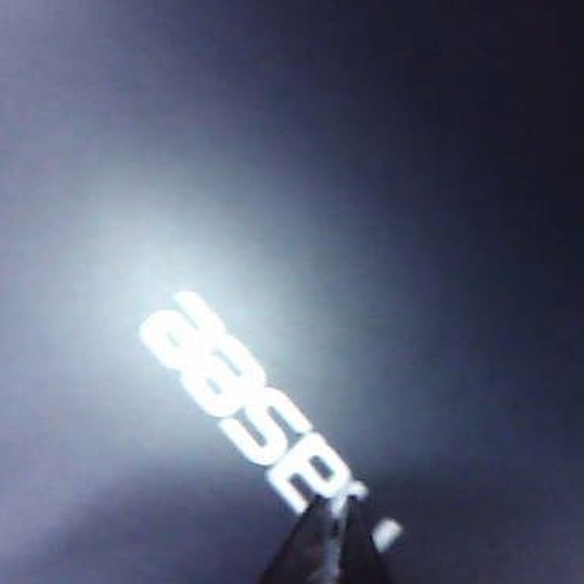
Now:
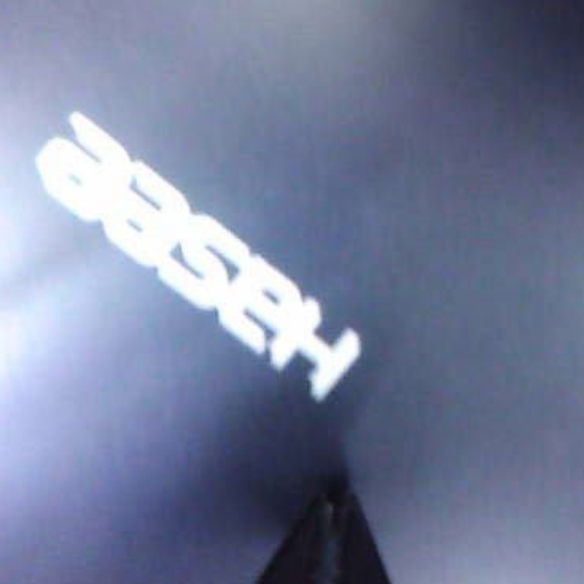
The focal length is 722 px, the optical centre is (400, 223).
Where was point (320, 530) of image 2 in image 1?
on the gripper
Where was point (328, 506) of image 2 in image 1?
on the gripper
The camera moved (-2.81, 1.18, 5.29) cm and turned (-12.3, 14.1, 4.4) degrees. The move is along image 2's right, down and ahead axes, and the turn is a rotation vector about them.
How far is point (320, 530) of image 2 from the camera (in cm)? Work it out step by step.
Same point in image 1: it moves with the camera, so can't triangulate
Estimated depth ≈ 8.5 cm
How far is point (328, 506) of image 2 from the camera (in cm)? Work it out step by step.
Same point in image 1: it moves with the camera, so can't triangulate
Estimated depth ≈ 9.0 cm
